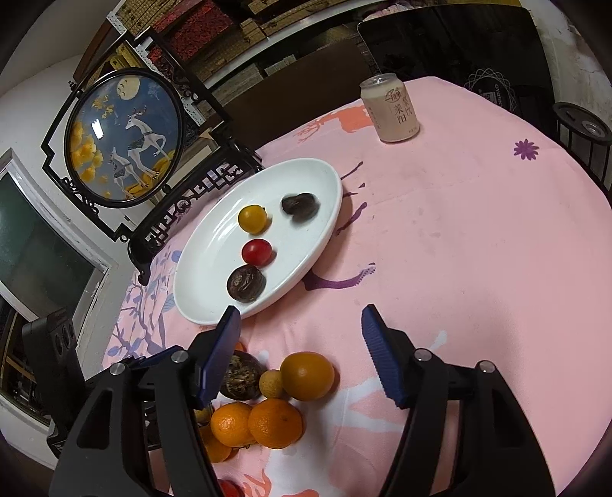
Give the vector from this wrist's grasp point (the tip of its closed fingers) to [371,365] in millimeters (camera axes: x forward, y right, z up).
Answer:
(13, 46, -43)

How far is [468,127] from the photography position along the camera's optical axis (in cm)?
21.9

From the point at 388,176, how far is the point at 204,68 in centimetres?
110.6

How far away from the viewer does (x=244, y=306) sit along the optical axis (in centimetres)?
23.2

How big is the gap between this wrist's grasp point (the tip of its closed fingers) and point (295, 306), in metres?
0.08

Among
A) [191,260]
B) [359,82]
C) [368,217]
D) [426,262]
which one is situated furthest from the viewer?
[359,82]

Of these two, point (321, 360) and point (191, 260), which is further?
point (191, 260)

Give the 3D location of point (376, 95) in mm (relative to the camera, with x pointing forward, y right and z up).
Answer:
(238, 91, 192)

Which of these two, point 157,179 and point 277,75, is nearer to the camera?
point 157,179

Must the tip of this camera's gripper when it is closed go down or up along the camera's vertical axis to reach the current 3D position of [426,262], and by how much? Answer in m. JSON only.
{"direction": "up", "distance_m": 0.026}

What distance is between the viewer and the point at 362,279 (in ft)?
0.62

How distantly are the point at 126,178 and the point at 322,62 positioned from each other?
0.89 meters

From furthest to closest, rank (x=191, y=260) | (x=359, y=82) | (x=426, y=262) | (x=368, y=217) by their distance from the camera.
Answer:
(x=359, y=82) → (x=191, y=260) → (x=368, y=217) → (x=426, y=262)

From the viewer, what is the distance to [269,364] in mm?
184

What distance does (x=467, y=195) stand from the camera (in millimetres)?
172

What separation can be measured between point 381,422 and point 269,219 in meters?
0.27

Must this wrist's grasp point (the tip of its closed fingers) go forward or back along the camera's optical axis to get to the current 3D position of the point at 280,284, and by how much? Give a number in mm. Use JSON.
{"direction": "forward", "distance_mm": 53}

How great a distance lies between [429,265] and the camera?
16.2 cm

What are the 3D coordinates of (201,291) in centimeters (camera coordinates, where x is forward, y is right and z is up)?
(28.8, -13.5, -5.5)

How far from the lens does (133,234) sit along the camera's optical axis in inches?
18.22

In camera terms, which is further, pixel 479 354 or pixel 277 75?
pixel 277 75

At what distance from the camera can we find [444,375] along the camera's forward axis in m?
0.06

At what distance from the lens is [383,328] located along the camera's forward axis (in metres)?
0.09

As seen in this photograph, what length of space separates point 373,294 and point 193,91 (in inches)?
18.09

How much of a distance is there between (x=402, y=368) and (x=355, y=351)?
0.297 ft

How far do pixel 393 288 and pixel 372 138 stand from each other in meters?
0.25

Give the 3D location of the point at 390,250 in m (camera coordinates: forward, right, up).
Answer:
(0.191, 0.075, 0.000)
